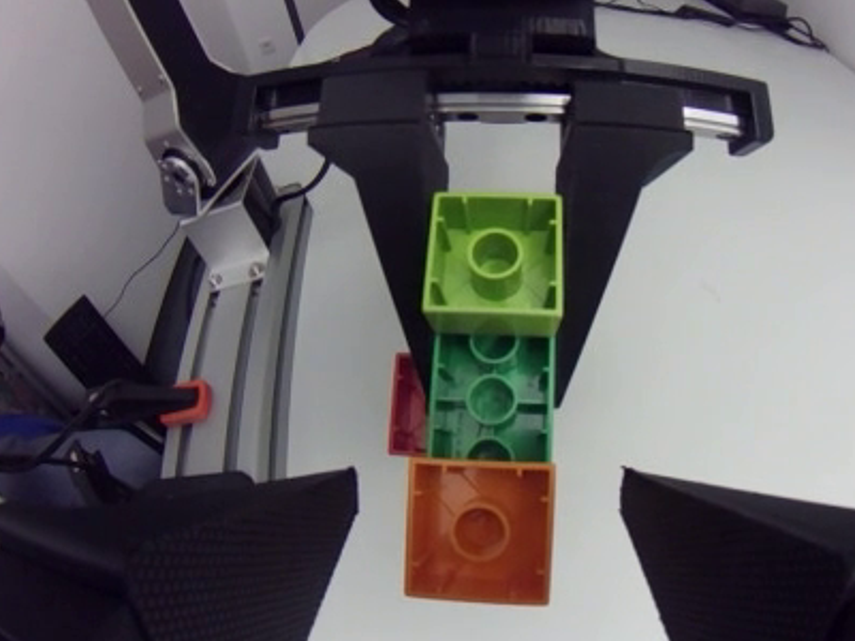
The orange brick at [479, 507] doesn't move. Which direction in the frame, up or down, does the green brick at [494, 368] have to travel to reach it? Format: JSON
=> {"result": "down"}
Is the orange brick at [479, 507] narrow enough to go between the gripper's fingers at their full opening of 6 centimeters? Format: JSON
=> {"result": true}
